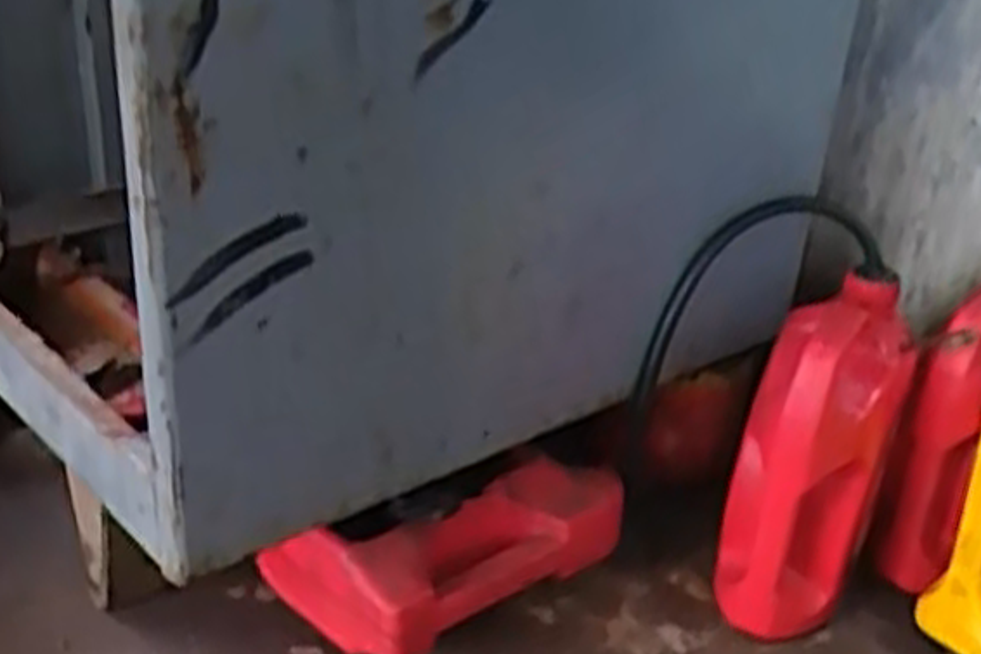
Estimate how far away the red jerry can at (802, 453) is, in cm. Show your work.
Edges: (866, 276), (753, 638)
Actual size ~ 30.9 cm
Apparent size = sqrt((866 - 753)**2 + (638 - 276)**2) = 379 px
Focal length ~ 1300 px
Distance from the camera = focal length * actual size / apparent size = 1300 * 30.9 / 379 = 106.0 cm
